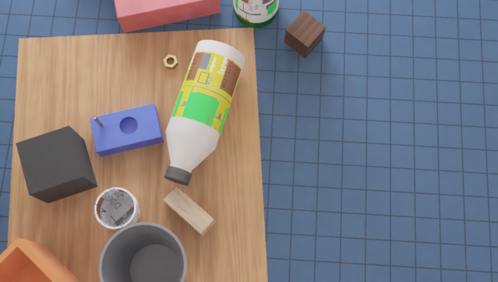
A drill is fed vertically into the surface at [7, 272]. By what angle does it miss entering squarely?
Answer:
90°
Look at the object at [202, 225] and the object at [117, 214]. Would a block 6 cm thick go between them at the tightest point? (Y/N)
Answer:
N
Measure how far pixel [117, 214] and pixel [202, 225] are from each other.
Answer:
11 cm
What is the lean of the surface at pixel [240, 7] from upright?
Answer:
0°
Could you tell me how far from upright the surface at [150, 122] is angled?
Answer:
90°
